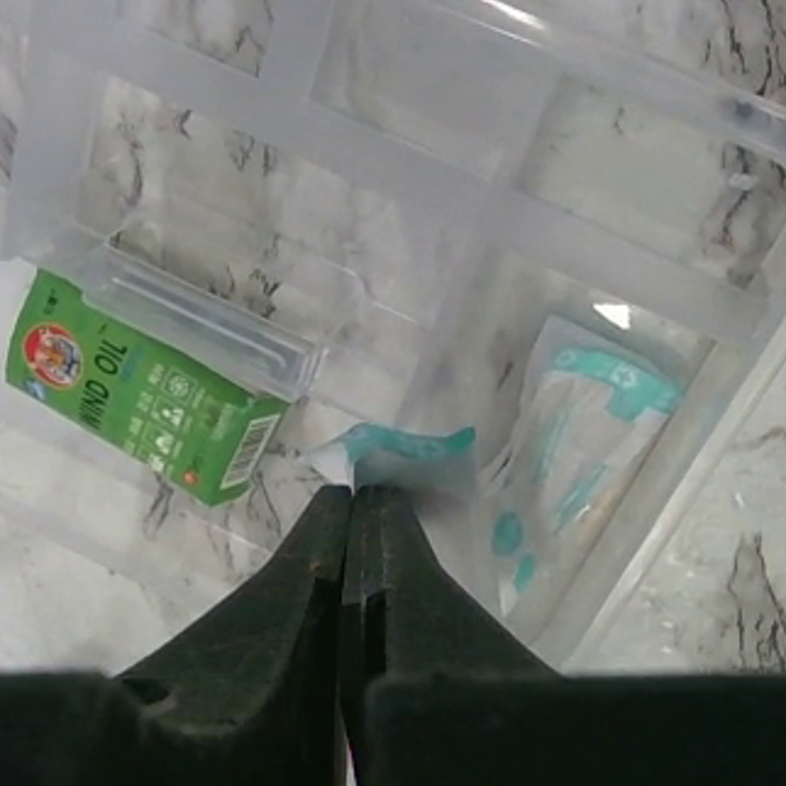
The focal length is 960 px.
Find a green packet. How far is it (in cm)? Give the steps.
Position in the image: (145, 396)
Edge pixels: (17, 327), (259, 459)
Size in pixels = sqrt((259 - 17)^2 + (459 - 327)^2) = 276 px
True size: about 6.1 cm
Depth = focal length * true size / size in pixels = 960 * 6.1 / 276 = 21.2 cm
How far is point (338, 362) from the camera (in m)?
0.219
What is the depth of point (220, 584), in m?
0.261
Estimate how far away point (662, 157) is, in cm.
17.9
